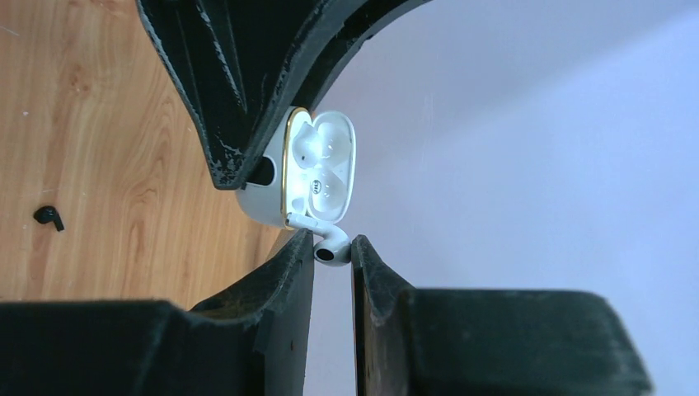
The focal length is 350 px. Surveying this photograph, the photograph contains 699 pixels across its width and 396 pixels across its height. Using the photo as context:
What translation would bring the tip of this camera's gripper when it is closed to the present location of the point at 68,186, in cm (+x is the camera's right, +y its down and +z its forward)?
(-27.5, -2.7, 20.6)

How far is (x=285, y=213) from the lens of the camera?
14.9 centimetres

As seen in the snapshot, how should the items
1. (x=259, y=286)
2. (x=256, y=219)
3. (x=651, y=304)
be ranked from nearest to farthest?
(x=259, y=286)
(x=256, y=219)
(x=651, y=304)

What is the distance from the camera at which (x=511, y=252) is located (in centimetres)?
56.2

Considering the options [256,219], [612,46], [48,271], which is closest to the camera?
[256,219]

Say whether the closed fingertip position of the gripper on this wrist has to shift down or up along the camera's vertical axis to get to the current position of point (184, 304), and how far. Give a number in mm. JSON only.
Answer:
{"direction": "down", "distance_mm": 137}

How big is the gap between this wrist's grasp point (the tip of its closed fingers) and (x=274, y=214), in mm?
27

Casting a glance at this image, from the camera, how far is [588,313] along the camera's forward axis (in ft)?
0.108

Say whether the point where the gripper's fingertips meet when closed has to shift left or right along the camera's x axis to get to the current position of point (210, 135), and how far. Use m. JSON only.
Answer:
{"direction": "left", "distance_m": 0.049}

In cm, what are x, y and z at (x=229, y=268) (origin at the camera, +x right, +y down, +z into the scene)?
(-18.9, 11.8, 57.2)

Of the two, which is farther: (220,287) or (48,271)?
(220,287)

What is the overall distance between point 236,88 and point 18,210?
0.329 m

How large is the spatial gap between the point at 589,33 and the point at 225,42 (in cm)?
62.3

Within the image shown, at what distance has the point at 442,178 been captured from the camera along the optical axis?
61.8cm

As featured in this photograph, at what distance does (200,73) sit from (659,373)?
0.658m

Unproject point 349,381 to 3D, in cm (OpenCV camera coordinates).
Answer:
(0.6, 34.7, 65.8)

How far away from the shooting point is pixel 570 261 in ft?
1.732

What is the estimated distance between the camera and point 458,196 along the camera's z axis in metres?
0.603

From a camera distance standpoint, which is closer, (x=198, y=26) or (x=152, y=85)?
(x=198, y=26)

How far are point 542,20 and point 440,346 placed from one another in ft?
2.263

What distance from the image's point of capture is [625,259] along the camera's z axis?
0.501 m

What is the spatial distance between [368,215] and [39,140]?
48.4 centimetres

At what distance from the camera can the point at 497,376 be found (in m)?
0.029

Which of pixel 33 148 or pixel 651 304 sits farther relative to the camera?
pixel 651 304

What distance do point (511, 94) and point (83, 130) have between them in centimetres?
59.5

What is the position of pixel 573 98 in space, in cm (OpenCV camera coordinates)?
(35.2, -15.1, 54.3)

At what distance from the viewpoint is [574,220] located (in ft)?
1.740
